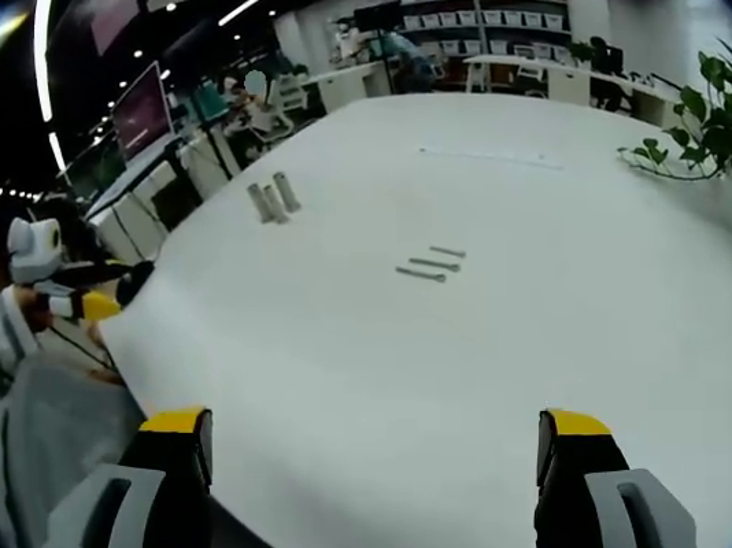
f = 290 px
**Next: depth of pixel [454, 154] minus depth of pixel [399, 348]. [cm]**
It's 24.0 centimetres deeper.

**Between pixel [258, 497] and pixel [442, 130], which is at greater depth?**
Pixel [442, 130] is further away.

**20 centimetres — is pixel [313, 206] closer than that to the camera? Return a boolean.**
False

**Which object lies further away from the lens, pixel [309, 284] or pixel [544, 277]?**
Looks like pixel [309, 284].

